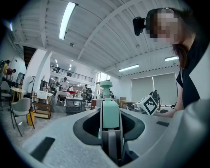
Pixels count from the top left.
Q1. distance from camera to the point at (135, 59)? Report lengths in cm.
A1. 203.5 cm

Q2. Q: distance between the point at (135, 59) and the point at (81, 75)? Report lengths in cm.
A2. 594.1 cm

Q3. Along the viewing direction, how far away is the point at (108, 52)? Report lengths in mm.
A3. 2058 mm

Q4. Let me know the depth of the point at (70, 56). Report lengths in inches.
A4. 79.1 in

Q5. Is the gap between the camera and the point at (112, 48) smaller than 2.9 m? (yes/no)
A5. Yes

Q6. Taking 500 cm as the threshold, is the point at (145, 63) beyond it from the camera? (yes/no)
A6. No

